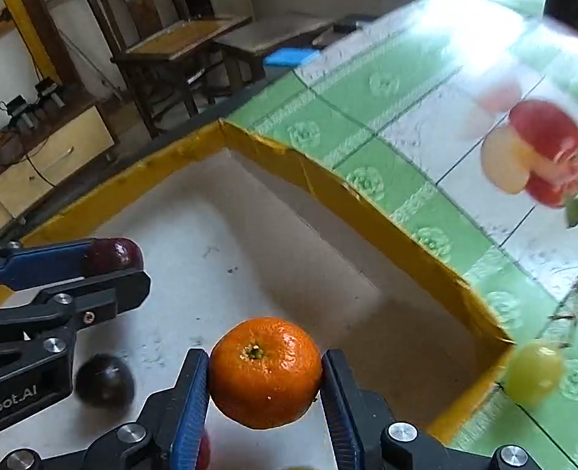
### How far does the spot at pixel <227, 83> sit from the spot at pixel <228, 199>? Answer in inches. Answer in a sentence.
They're about 65.4 in apart.

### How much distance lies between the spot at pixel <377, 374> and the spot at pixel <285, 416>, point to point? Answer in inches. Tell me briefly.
Around 2.2 in, point to point.

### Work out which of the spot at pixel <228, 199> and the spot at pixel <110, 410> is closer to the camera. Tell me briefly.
Going with the spot at pixel <110, 410>.

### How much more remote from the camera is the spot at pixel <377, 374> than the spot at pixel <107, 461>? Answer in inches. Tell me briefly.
3.2 in farther.

